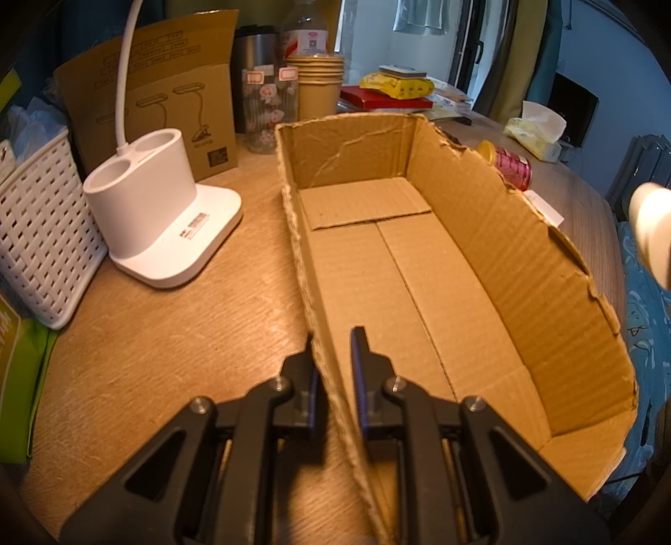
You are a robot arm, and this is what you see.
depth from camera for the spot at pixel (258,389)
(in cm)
About 7.4 cm.
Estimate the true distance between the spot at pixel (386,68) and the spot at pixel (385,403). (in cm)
Looks like 48.4 cm.
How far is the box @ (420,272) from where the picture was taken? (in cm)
16.4 cm or so.
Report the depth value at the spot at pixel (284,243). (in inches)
Roughly 7.0 in from the viewpoint.
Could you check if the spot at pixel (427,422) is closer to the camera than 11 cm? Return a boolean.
True
